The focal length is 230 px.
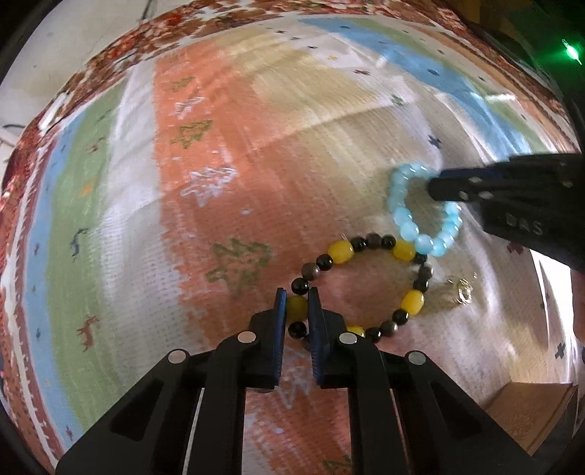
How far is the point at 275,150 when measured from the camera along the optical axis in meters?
0.160

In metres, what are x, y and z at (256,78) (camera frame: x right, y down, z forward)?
(-0.045, -0.184, 0.203)

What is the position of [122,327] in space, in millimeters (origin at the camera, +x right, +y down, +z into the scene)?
(-118, 58, 110)

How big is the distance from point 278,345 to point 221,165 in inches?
5.35

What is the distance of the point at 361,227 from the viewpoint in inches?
5.30

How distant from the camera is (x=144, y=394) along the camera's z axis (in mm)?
45

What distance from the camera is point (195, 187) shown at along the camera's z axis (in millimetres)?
151

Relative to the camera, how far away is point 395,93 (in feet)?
0.591

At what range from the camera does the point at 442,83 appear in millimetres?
198

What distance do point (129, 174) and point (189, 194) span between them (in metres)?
0.087

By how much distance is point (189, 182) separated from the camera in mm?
154

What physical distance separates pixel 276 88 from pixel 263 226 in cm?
15.5

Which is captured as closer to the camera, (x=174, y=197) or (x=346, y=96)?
(x=174, y=197)

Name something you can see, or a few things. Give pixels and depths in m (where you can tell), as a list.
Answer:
- yellow-and-black beaded bracelet (366, 285)
- small gold-coloured metal charm (461, 292): 0.114 m

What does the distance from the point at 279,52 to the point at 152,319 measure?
34.2 centimetres

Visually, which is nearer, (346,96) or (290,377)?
(290,377)

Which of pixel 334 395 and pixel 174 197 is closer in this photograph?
pixel 334 395

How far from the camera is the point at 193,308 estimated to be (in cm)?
11.8
